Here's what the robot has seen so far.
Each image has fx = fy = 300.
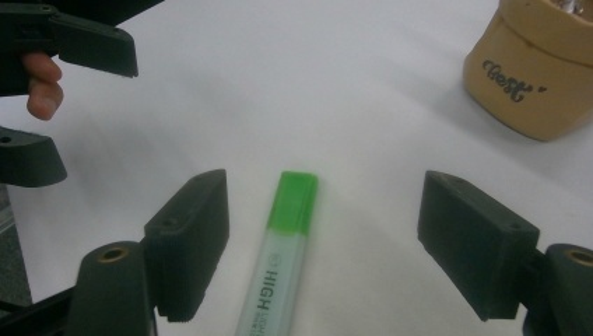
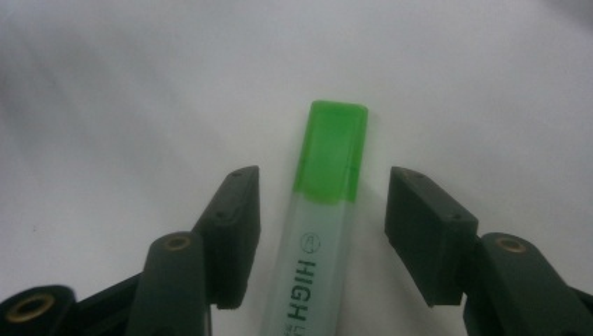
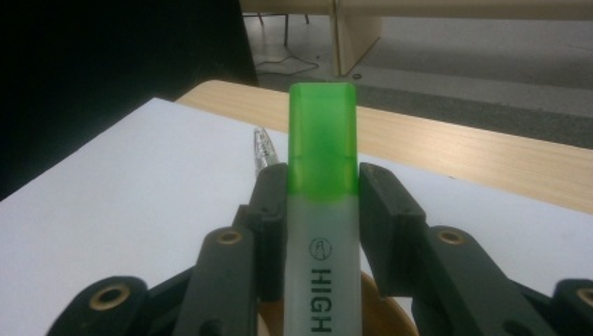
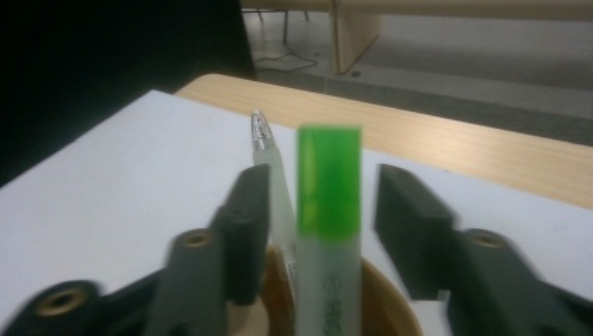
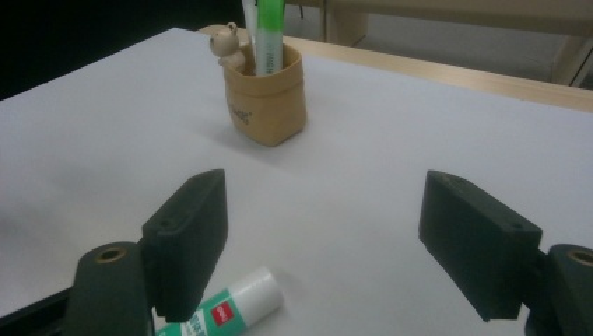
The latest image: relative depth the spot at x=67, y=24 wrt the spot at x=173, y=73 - 39.8 cm
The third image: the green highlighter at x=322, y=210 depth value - 8.1 cm
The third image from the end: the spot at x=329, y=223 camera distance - 8.0 cm
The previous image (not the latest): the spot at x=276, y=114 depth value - 37.8 cm
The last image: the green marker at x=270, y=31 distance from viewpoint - 28.0 cm
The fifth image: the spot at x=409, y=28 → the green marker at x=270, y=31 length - 239.4 cm
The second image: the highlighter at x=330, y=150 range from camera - 11.2 cm
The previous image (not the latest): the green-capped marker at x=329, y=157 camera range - 8.4 cm
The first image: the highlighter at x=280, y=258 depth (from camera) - 16.1 cm
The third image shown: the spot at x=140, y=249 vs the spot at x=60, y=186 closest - the spot at x=140, y=249
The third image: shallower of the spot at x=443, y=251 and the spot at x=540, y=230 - the spot at x=443, y=251
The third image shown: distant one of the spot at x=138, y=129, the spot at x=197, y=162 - the spot at x=138, y=129
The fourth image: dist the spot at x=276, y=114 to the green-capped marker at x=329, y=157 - 30.3 cm
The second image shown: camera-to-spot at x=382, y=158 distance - 12.3 cm
